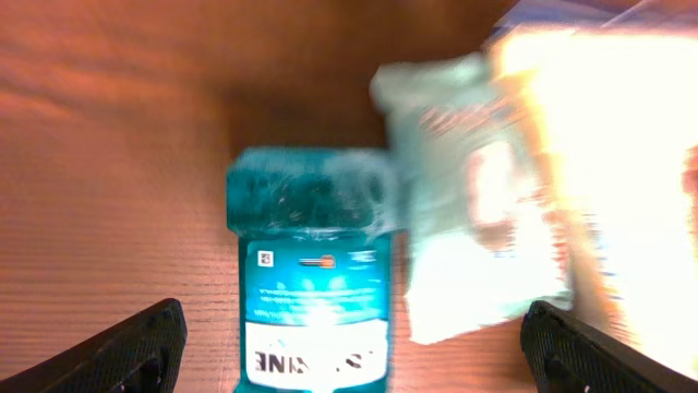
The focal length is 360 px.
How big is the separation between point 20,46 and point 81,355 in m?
0.161

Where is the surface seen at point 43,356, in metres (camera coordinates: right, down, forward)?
(-0.142, 0.074, 0.162)

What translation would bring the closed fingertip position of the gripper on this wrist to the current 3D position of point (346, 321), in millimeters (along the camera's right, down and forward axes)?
(-1, 17, 49)

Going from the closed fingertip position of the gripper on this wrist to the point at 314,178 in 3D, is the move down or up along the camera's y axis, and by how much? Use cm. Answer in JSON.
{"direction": "up", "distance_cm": 4.1}

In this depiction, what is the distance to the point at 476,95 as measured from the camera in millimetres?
160

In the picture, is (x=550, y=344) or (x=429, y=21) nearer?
(x=550, y=344)

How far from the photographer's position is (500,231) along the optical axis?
155 mm

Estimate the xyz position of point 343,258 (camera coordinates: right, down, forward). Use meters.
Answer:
(-0.004, 0.025, 0.143)

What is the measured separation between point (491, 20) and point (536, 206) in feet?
0.326

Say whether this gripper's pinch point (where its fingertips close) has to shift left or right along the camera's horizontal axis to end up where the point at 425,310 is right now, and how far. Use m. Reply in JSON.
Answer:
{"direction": "right", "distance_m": 0.036}

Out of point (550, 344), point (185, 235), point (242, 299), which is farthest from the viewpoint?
point (185, 235)

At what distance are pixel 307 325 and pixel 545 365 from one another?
8.6cm

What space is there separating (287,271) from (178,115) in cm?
9.1

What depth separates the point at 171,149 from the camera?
16.5 cm

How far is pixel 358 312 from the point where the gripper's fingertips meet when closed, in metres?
0.052

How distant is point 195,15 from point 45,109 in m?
0.079

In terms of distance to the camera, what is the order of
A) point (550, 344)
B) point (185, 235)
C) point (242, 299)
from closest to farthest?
1. point (550, 344)
2. point (242, 299)
3. point (185, 235)

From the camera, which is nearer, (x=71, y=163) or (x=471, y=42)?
(x=71, y=163)

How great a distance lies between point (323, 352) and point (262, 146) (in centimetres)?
9.6

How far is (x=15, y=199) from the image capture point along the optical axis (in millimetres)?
157

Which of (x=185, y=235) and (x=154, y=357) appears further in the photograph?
(x=185, y=235)

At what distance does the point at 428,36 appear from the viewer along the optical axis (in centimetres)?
17.8

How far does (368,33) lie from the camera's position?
0.174 m

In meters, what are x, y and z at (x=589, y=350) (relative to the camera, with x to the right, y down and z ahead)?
(0.048, 0.031, 0.070)

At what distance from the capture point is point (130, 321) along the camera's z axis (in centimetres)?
8.1

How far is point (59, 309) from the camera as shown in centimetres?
16.2

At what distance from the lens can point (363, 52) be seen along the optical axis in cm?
17.4
